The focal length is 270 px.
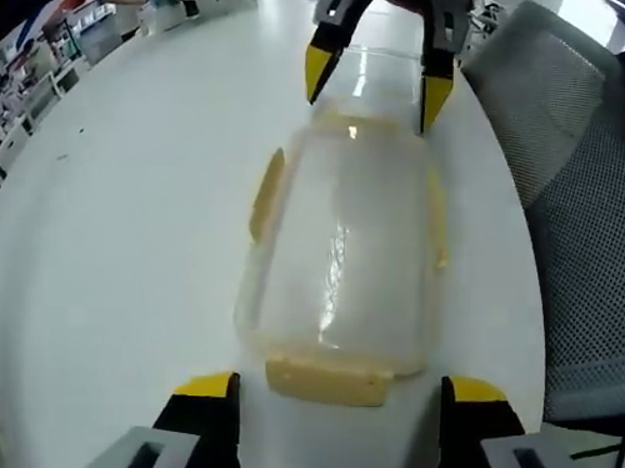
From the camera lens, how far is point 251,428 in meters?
0.111

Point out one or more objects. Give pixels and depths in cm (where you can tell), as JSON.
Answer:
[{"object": "white table", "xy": [110, 221]}, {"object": "clear plastic food container", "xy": [341, 257]}, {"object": "end latch", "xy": [329, 381], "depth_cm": 11.9}, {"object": "side latch", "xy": [266, 194], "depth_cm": 18.2}, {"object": "grey mesh chair", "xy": [610, 232]}]

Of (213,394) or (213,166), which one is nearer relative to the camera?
(213,394)

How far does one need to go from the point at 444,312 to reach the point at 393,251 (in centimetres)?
4.8

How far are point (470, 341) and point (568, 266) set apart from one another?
10.9cm

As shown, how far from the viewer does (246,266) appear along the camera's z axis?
15.7 cm

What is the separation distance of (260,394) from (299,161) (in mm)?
159

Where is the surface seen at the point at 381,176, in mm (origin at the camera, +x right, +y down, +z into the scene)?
(49, -42, 183)

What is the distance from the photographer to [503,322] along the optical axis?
0.413 feet

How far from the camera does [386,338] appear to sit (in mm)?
130

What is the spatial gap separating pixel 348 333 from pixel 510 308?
0.353 ft

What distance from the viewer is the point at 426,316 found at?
0.134m

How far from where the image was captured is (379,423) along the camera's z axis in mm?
108

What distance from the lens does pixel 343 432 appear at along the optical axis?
108 mm

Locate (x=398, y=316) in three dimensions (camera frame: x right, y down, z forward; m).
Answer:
(0.047, 0.045, 0.135)

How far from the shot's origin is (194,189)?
192 millimetres

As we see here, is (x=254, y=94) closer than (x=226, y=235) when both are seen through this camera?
No

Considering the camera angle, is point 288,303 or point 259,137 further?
point 259,137
